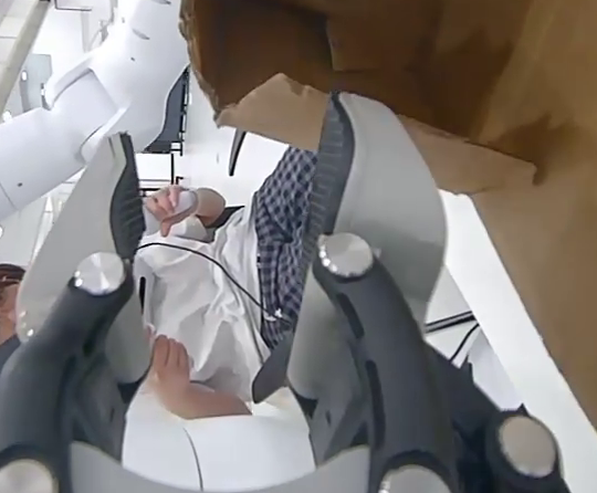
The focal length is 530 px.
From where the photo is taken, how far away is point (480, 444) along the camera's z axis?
76 mm

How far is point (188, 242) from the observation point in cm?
105.4

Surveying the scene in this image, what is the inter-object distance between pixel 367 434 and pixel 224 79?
100mm

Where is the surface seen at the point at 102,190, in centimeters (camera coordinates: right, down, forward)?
(-3.9, -1.1, 10.2)

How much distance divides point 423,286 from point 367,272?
0.02m

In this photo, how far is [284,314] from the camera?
92.4 centimetres

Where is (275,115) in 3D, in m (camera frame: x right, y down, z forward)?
(-0.006, -0.034, 0.134)

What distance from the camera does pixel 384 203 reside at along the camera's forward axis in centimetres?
9.7

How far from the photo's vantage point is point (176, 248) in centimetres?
103.4

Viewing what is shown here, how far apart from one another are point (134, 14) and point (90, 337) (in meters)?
0.36

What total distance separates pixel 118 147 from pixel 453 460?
0.277 ft

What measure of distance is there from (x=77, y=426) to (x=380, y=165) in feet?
0.21

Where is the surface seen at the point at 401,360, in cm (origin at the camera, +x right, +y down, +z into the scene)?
(1.4, 1.5, 7.7)

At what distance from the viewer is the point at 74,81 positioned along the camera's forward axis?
17.37 inches

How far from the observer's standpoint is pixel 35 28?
5691 millimetres

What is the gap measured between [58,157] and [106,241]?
1.389 feet

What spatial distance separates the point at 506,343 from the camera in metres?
0.39

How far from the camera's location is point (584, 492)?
0.33 meters
